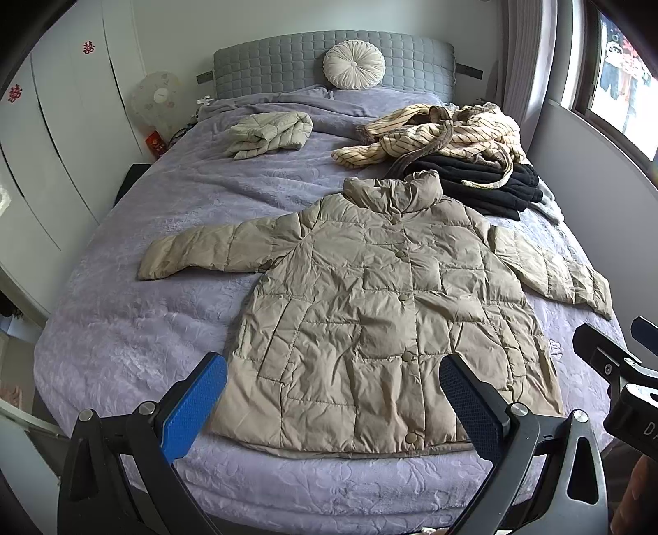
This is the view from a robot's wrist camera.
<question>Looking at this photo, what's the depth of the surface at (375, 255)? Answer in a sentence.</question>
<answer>The camera is 0.470 m from the surface at (375, 255).</answer>
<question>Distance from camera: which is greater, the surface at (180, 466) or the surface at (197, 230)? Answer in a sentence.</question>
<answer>The surface at (197, 230) is the farther one.</answer>
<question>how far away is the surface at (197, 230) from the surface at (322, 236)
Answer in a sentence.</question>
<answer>The distance is about 0.320 m.</answer>
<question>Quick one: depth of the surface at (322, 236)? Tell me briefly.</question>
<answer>0.512 m or so.</answer>
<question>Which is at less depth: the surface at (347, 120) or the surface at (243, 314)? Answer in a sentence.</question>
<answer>The surface at (243, 314) is nearer.</answer>
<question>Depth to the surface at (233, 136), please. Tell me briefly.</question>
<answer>Looks like 0.839 m.</answer>
